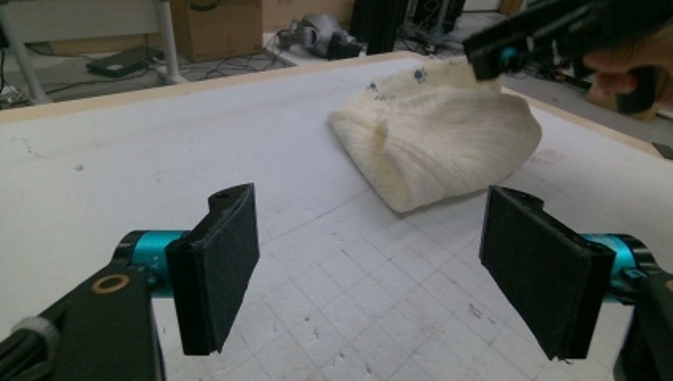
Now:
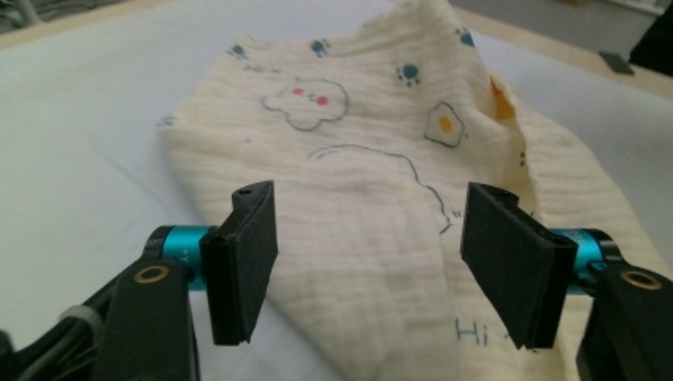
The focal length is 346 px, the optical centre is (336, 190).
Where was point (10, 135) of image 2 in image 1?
[275, 122]
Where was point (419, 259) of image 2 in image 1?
hidden
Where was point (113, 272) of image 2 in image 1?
[347, 189]
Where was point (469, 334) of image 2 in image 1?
hidden
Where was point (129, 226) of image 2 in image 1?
[349, 172]
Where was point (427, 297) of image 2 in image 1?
hidden
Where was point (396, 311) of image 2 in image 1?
hidden
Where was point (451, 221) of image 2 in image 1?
hidden
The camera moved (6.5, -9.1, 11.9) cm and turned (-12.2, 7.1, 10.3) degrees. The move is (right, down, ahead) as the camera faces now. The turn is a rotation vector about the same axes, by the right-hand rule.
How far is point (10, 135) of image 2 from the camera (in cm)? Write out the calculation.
Same point in image 1: (275, 122)
Lens distortion: small
Corrected for the turn = (275, 122) rotated by (12.2, -7.1, -10.3) degrees = (204, 55)
Shift in x = 204 - 10 = 194 px
Pixels from centre = 204 - 336 = -132 px
Depth = (focal length × move right - pixels from centre × move ahead) / shift = (346 × 6.5 - (-132) × 11.9) / 194 = (2249 - (-1570.8)) / 194 = 3819.8 / 194 = 19.7 cm
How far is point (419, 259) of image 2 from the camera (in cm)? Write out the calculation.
Same point in image 1: hidden, so can't triangulate
Estimated depth ≈ 13.7 cm
